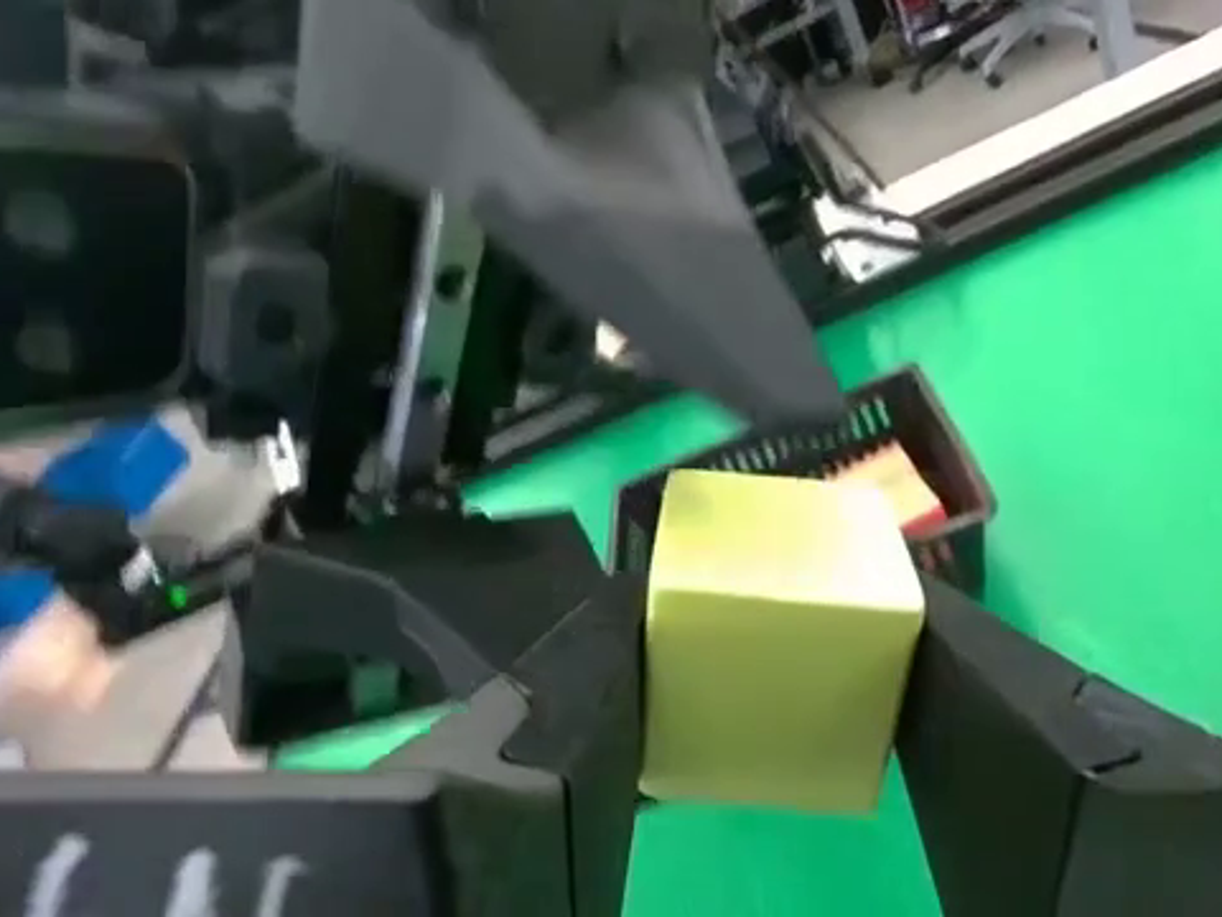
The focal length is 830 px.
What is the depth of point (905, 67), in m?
3.41
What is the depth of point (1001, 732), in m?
0.07
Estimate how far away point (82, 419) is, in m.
0.12
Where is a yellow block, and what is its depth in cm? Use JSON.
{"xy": [785, 602], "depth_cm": 8.1}
